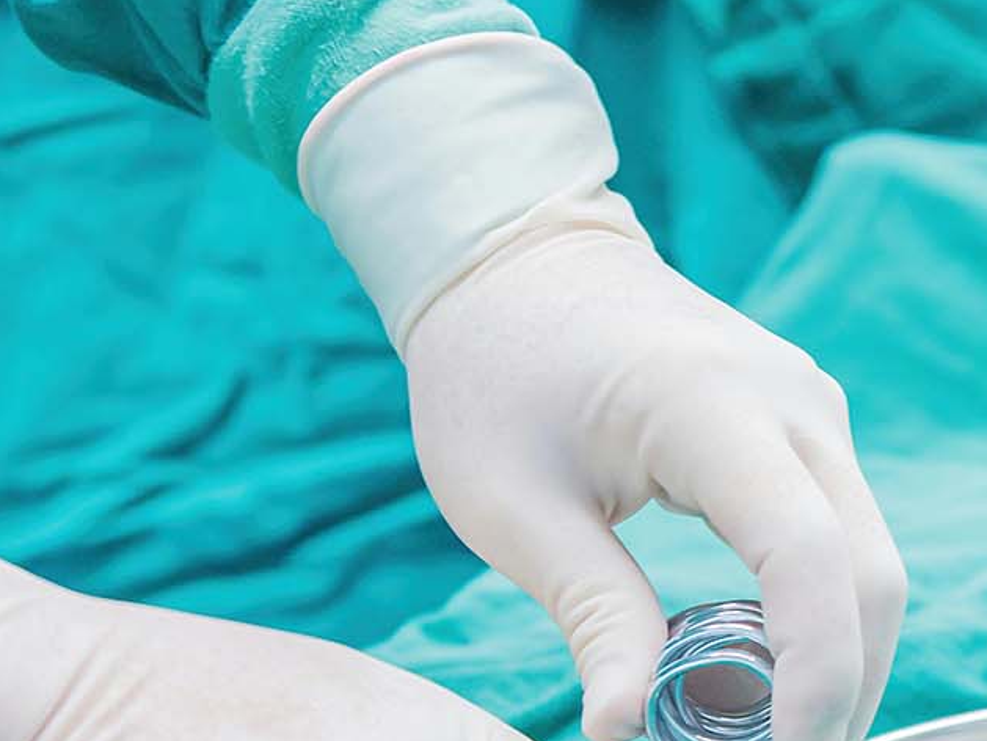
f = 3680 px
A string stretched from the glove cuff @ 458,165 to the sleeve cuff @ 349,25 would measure 1.9 inches.
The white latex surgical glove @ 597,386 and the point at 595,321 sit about 0.7 inches from each other.
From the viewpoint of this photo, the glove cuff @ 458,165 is 37.7 inches away.
